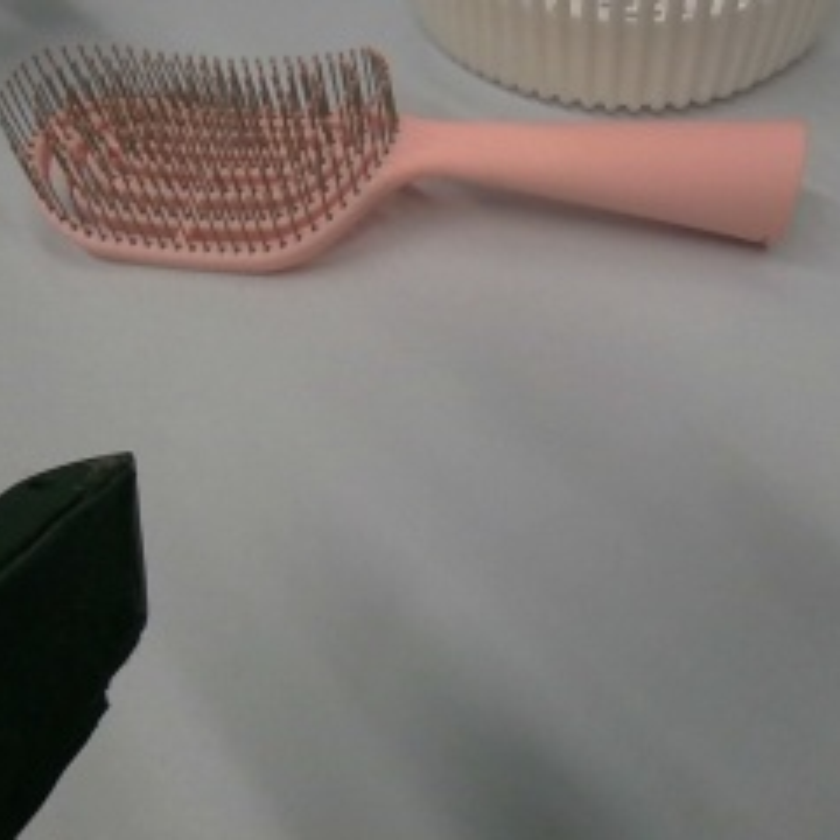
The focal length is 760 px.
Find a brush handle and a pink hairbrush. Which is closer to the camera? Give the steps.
Brush handle: at (701, 176), depth: about 18.9 cm
Pink hairbrush: at (208, 166), depth: about 23.0 cm
Compare the depths: 18.9 < 23.0
Answer: brush handle
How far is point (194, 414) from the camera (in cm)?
19.2
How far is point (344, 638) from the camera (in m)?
0.154
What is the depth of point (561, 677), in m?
0.145
